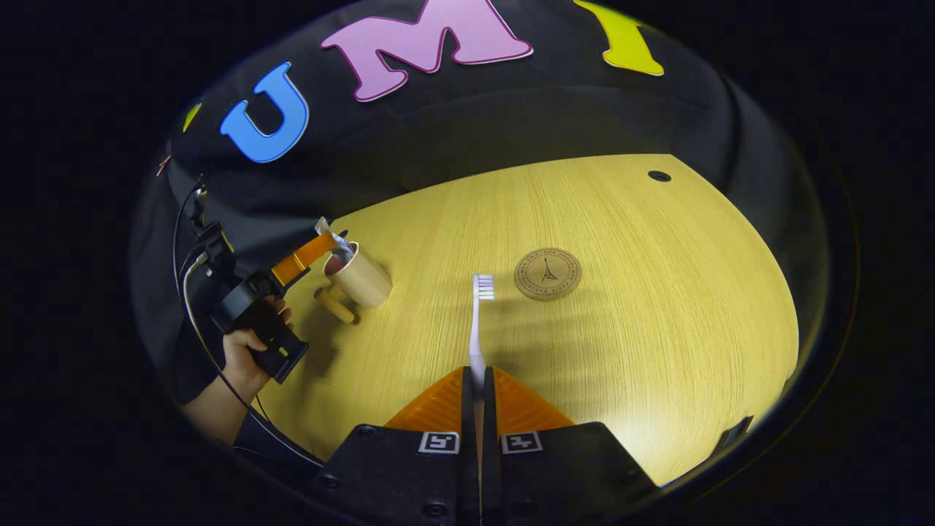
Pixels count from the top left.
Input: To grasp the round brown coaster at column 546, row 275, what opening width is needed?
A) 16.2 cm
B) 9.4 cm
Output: B
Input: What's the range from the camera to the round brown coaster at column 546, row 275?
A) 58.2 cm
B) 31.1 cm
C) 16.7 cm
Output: B
